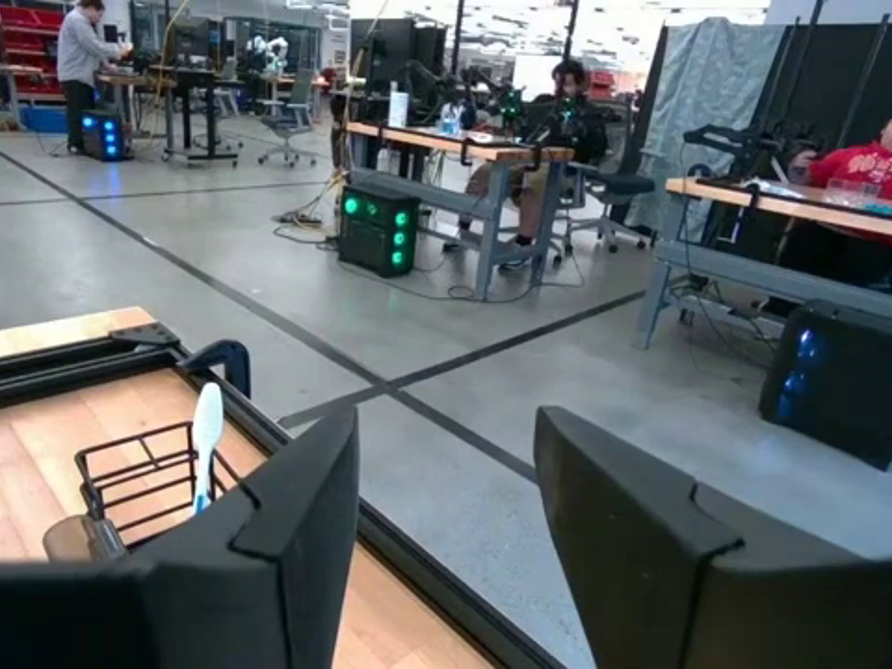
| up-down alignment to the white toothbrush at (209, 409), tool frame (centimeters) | 8.5 down |
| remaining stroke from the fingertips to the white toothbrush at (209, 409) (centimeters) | 16.7 |
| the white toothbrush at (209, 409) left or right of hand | left |
